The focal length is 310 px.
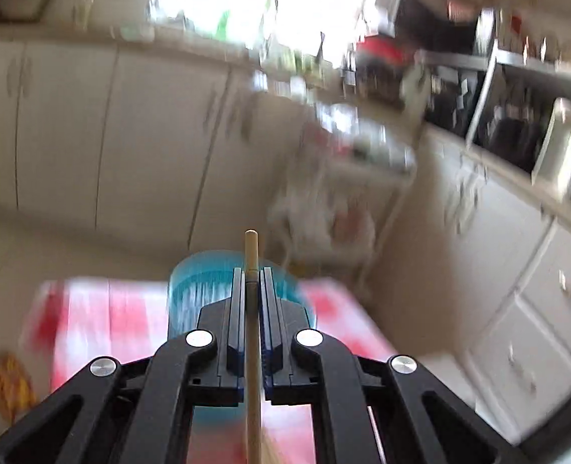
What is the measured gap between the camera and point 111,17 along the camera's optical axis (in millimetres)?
1019

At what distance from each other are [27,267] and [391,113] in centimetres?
144.0

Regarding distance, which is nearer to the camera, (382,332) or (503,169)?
(503,169)

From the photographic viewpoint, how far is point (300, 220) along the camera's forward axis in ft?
2.915

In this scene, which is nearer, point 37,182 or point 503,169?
point 503,169

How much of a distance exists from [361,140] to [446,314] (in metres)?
0.610

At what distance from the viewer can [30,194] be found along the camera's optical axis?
885mm

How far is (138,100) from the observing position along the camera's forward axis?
0.834 metres

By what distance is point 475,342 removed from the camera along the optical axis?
73.9cm

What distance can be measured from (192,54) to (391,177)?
713 mm

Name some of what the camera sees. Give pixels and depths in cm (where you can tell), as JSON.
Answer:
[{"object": "red-and-white checked table", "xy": [88, 324], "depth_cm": 32.7}, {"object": "white trolley", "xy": [349, 184], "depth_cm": 87.8}, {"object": "blurred teal holder", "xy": [194, 289]}, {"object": "microwave", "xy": [430, 24], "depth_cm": 121.3}, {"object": "wooden chopstick", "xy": [251, 254]}]

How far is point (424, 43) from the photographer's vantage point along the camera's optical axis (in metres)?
1.252

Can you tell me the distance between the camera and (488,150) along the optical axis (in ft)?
3.132

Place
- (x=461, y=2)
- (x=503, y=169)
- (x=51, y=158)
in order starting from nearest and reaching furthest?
(x=503, y=169) < (x=51, y=158) < (x=461, y=2)

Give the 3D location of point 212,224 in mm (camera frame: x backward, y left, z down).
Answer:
(-1120, 267, -24)

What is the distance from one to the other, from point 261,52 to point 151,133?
672 millimetres

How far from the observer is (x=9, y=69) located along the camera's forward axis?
62.6 cm

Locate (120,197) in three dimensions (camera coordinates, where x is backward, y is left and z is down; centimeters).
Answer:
(-98.9, 58.7, -11.4)
